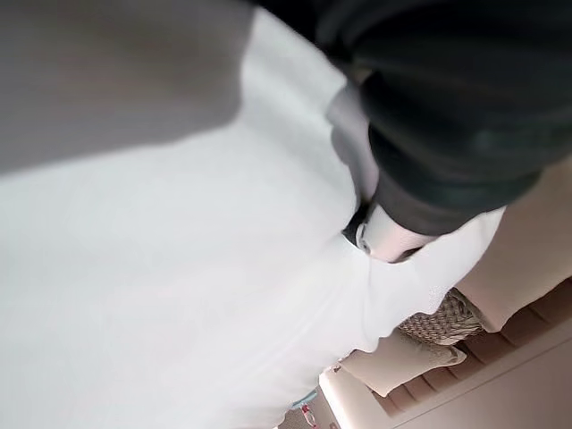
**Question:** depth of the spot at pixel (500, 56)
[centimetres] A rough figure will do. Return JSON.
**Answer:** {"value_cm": 9}

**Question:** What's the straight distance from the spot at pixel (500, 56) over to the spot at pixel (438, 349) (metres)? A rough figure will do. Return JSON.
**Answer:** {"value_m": 1.11}

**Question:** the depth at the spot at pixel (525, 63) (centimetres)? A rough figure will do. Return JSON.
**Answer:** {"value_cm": 9}

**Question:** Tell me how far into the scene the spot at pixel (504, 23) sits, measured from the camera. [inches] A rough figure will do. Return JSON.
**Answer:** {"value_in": 3}

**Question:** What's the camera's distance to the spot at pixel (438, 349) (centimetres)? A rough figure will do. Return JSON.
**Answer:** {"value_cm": 99}

